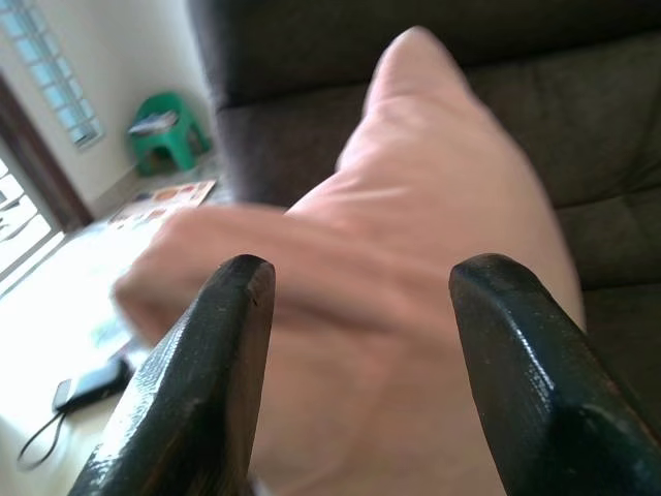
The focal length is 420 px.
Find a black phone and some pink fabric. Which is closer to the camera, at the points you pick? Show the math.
Black phone: at (106, 381), depth ≈ 82.8 cm
Pink fabric: at (368, 412), depth ≈ 18.2 cm
Compare the depths: 18.2 < 82.8
Closer: pink fabric
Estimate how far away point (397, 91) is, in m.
0.37
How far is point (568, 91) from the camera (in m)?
0.51
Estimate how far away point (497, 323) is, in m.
0.07
